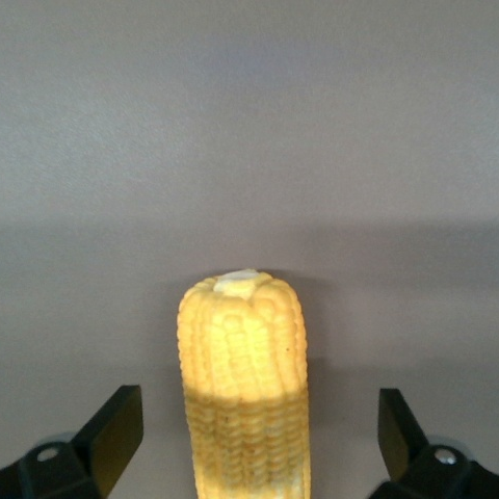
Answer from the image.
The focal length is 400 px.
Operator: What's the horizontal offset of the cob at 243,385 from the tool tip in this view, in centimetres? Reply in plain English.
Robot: About 0.6 cm to the left, I think.
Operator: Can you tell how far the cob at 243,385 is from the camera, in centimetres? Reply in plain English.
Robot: 14.2 cm.
